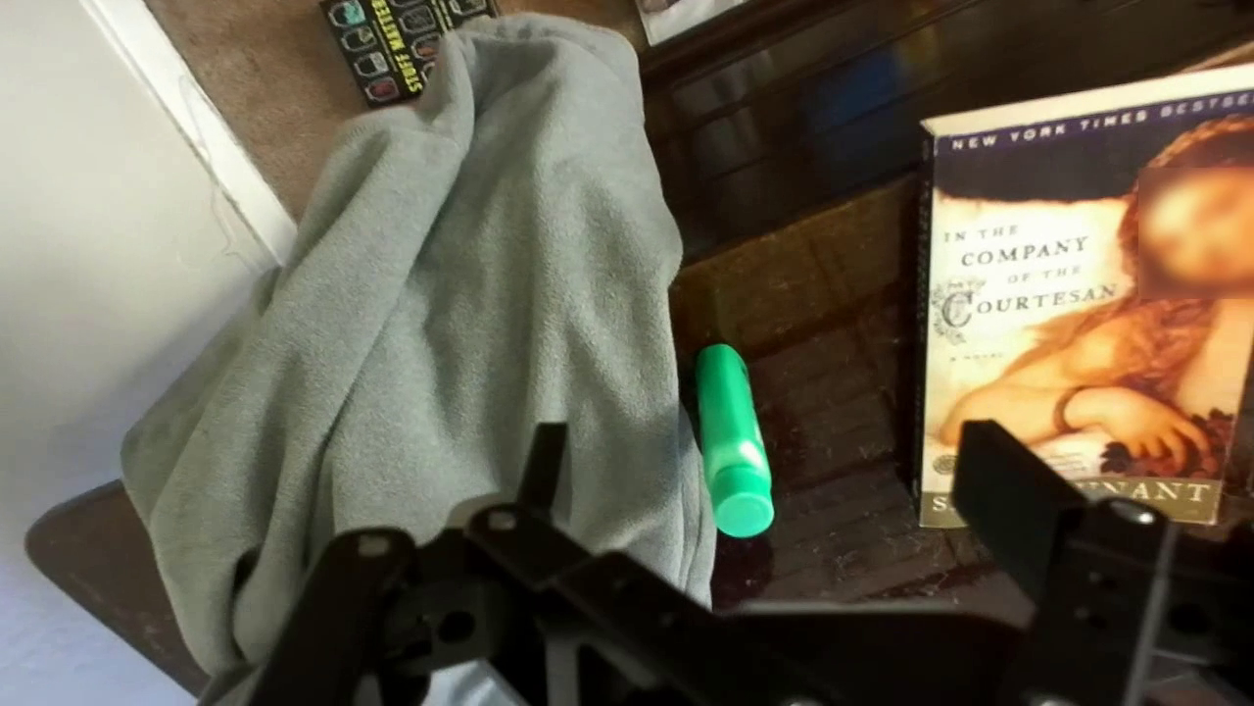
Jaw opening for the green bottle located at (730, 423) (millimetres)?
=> Just about 25 mm.
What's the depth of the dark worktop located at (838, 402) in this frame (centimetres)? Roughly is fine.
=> It's 35 cm away.
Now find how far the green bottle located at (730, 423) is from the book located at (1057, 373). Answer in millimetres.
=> I'd say 149 mm.
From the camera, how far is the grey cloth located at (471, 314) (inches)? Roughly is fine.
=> The depth is 13 in.
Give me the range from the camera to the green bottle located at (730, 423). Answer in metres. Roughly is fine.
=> Close to 0.29 m.
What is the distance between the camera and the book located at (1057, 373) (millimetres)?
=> I'd say 313 mm.
